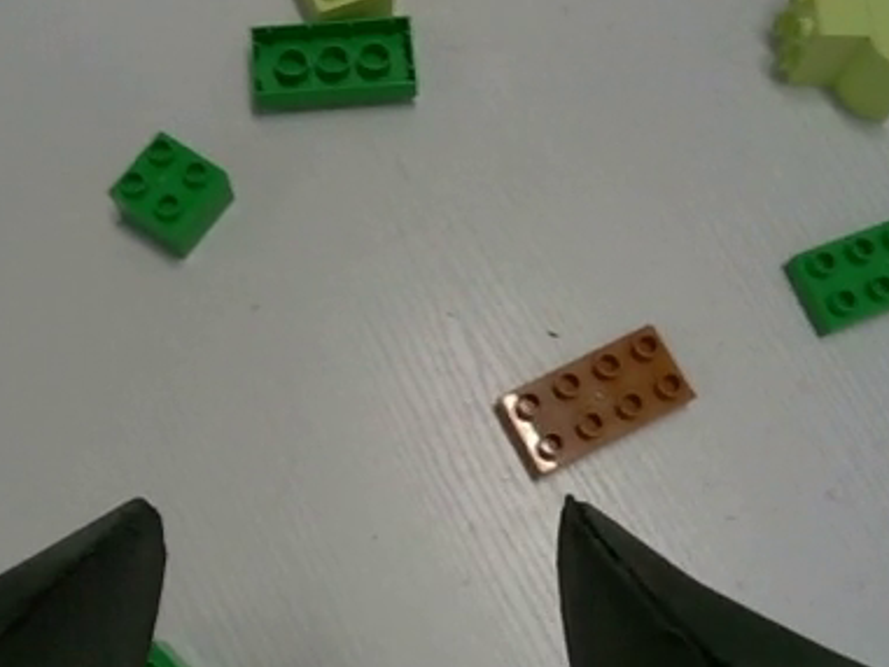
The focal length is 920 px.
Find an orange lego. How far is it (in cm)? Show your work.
Position in the image: (621, 385)
Opposite edges: (514, 440), (672, 361)
Apparent size = √((672 - 514)² + (440 - 361)²) = 177 px
Actual size ≈ 6.4 cm
Distance = focal length × actual size / apparent size = 920 × 6.4 / 177 = 33.3 cm
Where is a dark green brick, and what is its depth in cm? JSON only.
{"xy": [887, 267], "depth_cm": 33.6}
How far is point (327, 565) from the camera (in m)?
0.315
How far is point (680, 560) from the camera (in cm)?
31.7
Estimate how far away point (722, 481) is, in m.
0.324
